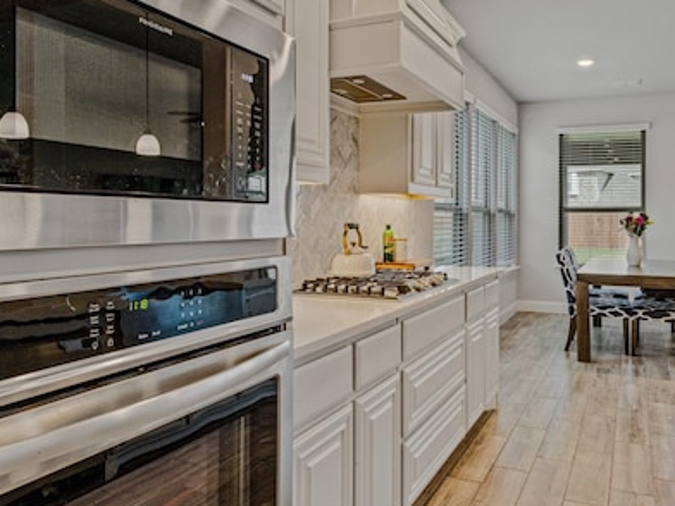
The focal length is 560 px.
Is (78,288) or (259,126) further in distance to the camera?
(259,126)

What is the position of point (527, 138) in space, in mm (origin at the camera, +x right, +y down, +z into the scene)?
(2491, -1498, 7030)

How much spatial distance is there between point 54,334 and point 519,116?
7.12 metres

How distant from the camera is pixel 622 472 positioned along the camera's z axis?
8.59ft

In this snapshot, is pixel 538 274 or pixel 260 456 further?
pixel 538 274

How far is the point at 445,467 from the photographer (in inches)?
107

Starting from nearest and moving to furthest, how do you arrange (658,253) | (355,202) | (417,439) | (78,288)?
(78,288), (417,439), (355,202), (658,253)

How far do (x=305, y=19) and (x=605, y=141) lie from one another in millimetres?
5832

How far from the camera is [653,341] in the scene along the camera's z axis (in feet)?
17.1

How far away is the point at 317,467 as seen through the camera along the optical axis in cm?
156

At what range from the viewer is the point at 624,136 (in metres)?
6.55

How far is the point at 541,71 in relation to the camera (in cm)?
554

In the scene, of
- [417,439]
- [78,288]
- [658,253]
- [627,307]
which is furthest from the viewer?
[658,253]

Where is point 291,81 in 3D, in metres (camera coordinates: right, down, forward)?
(-0.10, -0.39, 1.28)

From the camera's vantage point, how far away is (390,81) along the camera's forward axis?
2370 millimetres

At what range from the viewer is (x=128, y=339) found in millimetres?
932

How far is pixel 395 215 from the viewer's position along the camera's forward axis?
12.1ft

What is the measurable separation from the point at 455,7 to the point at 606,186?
3814 millimetres

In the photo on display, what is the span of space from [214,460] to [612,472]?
88.6 inches

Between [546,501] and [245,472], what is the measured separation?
172cm

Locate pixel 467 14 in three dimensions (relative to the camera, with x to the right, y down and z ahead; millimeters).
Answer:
(987, -1807, 4085)

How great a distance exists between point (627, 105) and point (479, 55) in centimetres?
263
